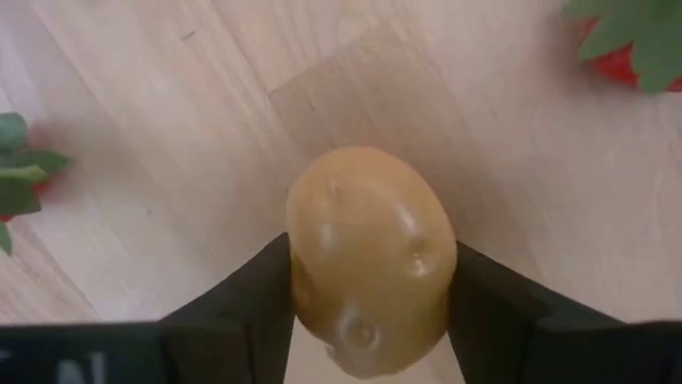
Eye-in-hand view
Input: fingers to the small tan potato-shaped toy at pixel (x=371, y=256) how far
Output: 0.031 metres.
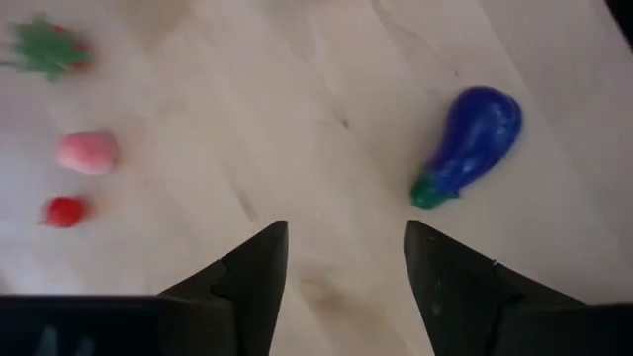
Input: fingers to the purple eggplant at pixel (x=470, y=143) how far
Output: 0.086 metres.
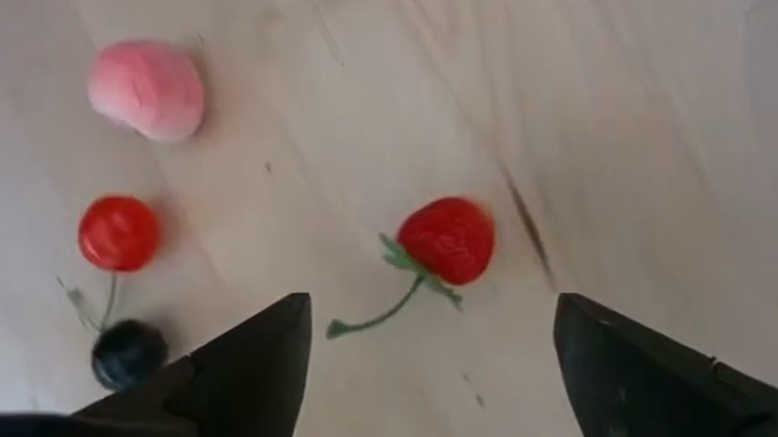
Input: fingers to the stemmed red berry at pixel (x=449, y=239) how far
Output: 0.029 metres.
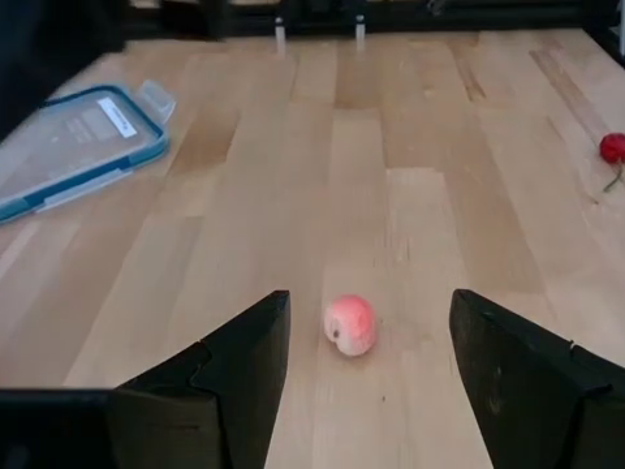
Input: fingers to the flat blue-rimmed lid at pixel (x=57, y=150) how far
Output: 0.394 metres.
